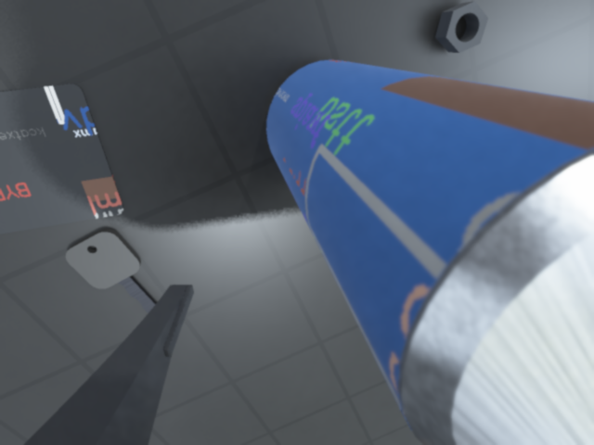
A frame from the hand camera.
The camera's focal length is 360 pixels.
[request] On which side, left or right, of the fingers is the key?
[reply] Left
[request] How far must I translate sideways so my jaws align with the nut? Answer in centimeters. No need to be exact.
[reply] 7 centimeters right
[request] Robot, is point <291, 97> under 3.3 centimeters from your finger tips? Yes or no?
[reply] No
